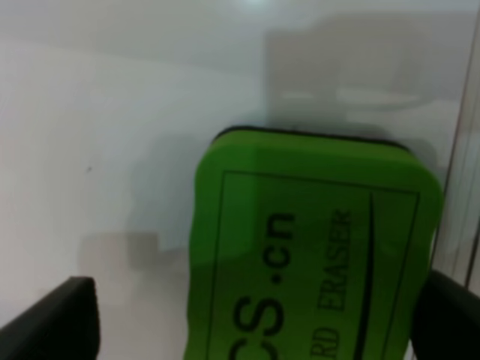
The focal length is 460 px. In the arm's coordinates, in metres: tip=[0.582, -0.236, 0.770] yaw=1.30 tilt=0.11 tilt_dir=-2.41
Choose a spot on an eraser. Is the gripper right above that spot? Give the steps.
Eraser: at (316, 262)
Spot straight below the gripper: (251, 289)
Error right in the picture: about 0.016 m
Error up in the picture: about 0.009 m
Picture right, in the arm's axes = (cos(yaw), sin(yaw)) = (cos(1.30), sin(1.30)) = (0.267, 0.964)
Picture up, in the arm's axes = (-sin(yaw), cos(yaw)) = (-0.964, 0.267)
Move = error right * picture right + error up * picture up = 0.016 * (0.267, 0.964) + 0.009 * (-0.964, 0.267) = (-0.004, 0.018) m
Target = tip + move = (0.582, -0.236) + (-0.004, 0.018) = (0.578, -0.218) m
Distance to move = sqrt((-0.004)^2 + 0.018^2) = 0.018 m
Lined up (within 0.02 m)? 0.018 < 0.02, so yes
